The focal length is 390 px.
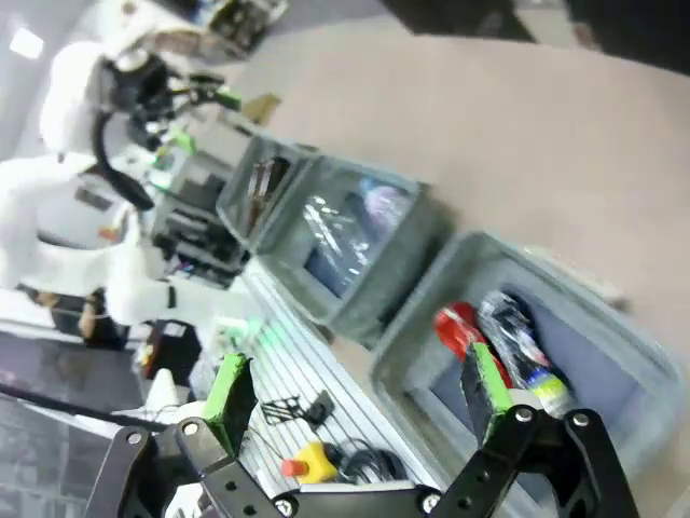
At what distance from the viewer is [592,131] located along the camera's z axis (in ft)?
1.33

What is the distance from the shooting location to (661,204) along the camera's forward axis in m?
0.32

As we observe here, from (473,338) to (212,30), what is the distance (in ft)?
21.12

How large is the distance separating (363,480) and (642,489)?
18.78 inches

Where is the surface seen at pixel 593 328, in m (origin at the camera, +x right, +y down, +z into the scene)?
(0.251, 0.063, 0.339)

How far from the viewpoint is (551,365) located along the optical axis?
0.36 m

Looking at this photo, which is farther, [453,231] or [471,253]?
[453,231]

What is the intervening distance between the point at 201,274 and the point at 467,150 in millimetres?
2323

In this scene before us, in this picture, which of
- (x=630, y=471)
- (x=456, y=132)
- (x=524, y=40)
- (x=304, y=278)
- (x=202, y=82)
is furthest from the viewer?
(x=524, y=40)

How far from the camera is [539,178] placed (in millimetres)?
445

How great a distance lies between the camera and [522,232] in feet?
1.45

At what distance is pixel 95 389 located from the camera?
3718 millimetres

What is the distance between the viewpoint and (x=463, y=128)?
0.56 metres

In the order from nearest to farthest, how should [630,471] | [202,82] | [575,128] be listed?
[630,471] → [575,128] → [202,82]

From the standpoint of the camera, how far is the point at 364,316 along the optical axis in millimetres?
483

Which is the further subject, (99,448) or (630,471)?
(99,448)

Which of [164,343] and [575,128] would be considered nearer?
[575,128]

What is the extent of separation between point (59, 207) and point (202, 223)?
3.96 metres

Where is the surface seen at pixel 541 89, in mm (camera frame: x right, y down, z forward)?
(282, -255, 475)

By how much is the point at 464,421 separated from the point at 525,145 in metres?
0.36

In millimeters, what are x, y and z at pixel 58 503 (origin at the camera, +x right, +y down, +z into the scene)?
(-2703, 2228, 2461)

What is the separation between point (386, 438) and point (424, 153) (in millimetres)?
489

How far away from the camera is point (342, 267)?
64.8cm
